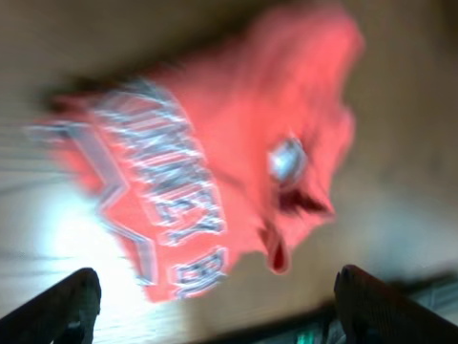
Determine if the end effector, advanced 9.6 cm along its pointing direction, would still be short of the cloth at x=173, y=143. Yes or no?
yes

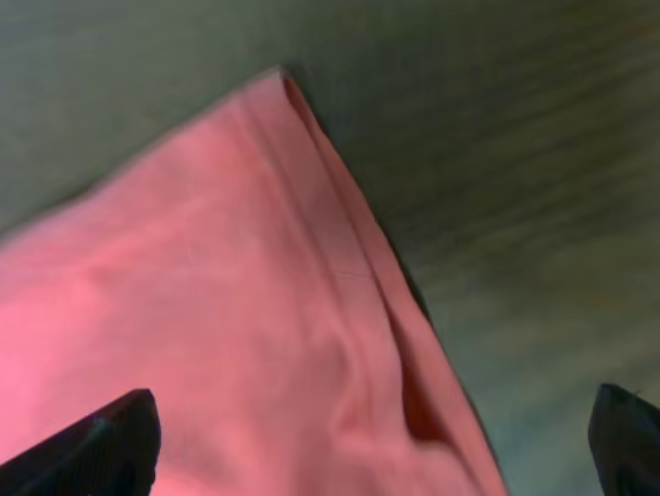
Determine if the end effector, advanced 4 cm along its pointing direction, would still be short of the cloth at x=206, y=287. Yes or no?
yes

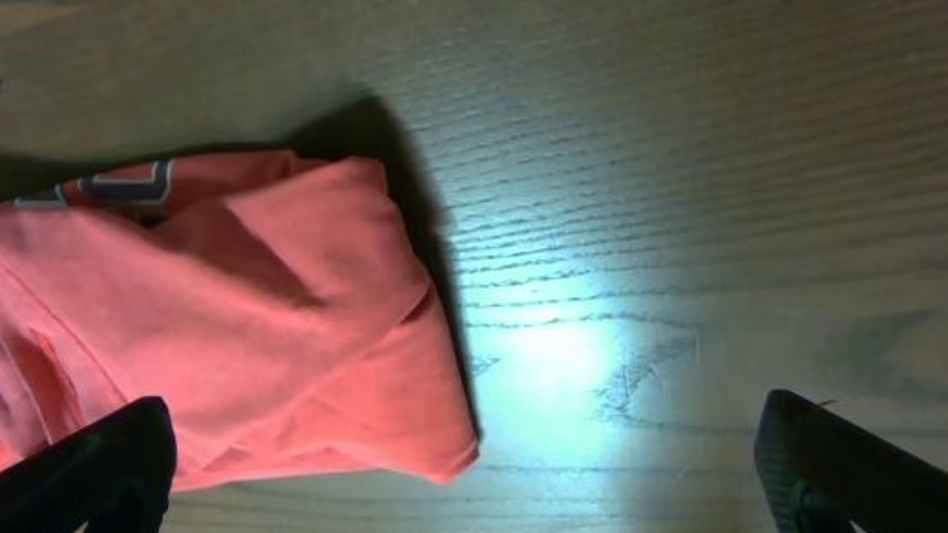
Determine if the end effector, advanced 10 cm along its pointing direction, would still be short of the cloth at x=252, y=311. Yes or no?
yes

